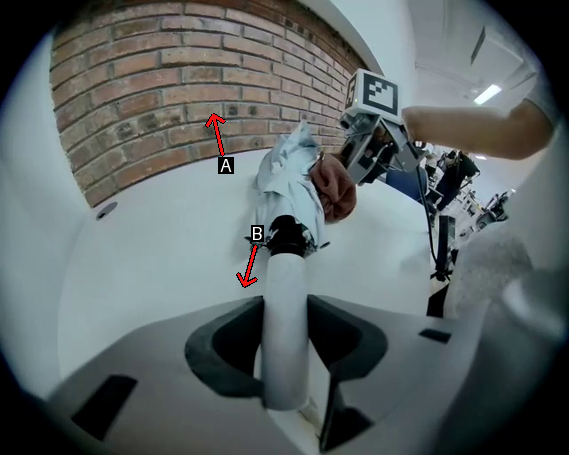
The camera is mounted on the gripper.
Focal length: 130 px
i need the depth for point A Relative to the camera, point A sits at a depth of 31.4 centimeters.
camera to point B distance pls From where the picture was taken, point B is about 12.2 centimeters away.
